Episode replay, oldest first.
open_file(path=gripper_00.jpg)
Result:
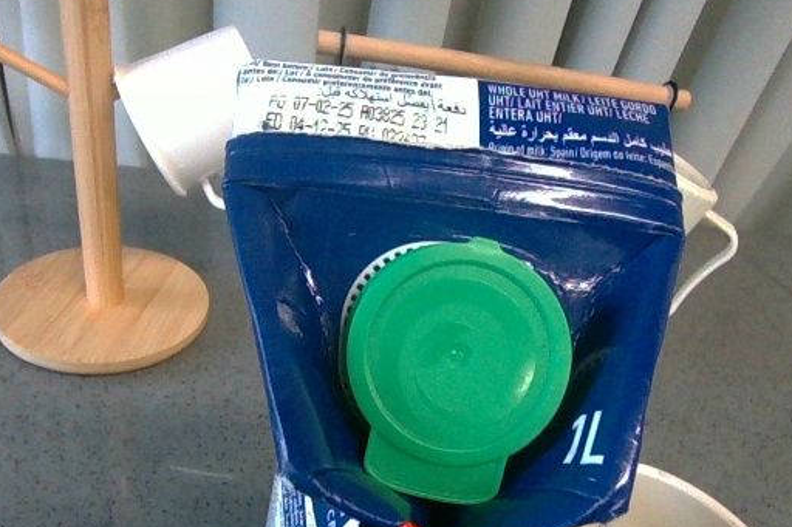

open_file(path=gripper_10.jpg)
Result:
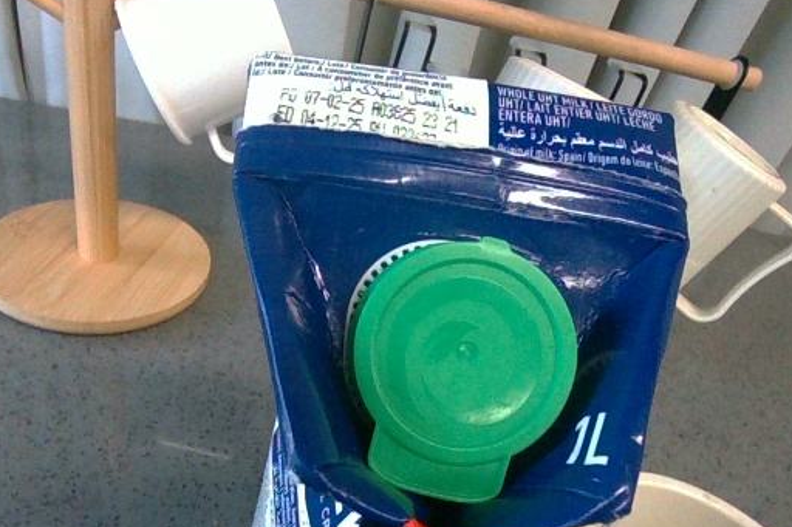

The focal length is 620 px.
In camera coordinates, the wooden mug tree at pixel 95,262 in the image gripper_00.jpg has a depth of 0.362 metres.
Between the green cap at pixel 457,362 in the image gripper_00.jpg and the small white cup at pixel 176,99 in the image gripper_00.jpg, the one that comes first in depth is the green cap.
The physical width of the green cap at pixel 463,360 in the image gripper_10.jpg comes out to 0.028 metres.
